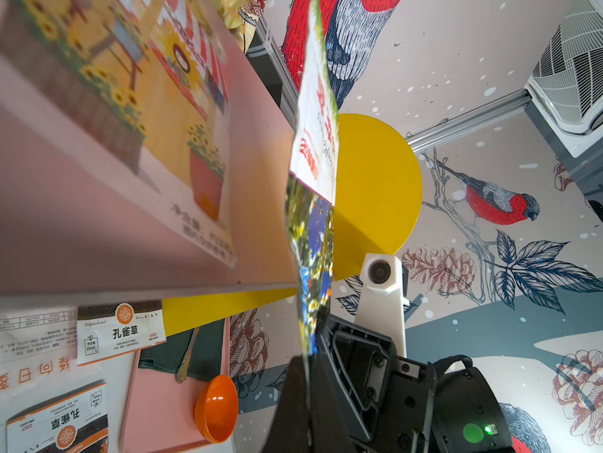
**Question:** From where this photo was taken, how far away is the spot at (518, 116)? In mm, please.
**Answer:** Approx. 635mm

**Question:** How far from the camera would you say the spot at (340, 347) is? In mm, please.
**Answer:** Approx. 203mm

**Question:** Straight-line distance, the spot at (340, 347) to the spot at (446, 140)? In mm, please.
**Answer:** Approx. 682mm

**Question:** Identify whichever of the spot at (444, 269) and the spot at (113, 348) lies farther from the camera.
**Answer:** The spot at (444, 269)

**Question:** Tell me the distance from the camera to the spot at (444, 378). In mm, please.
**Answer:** Approx. 236mm

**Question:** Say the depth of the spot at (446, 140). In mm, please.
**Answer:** Approx. 686mm

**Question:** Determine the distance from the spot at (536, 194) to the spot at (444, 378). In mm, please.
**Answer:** Approx. 585mm

